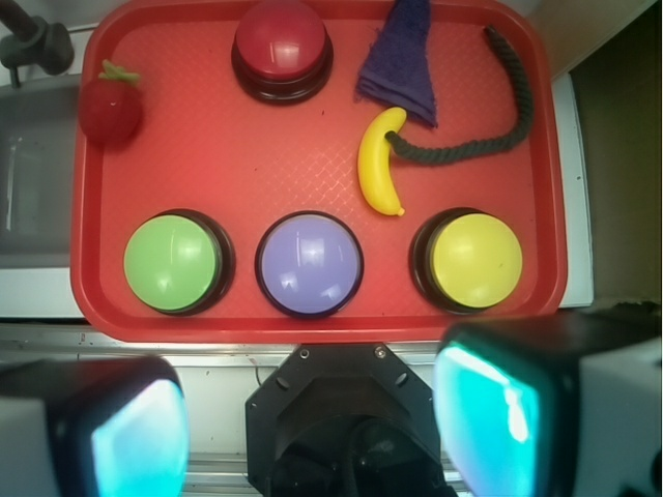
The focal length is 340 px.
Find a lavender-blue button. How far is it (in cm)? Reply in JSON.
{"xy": [309, 264], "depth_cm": 24.8}
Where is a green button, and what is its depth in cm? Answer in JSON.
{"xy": [171, 262], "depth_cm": 24.5}
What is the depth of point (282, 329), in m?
0.266
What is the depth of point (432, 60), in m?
0.299
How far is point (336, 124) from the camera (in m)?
0.293
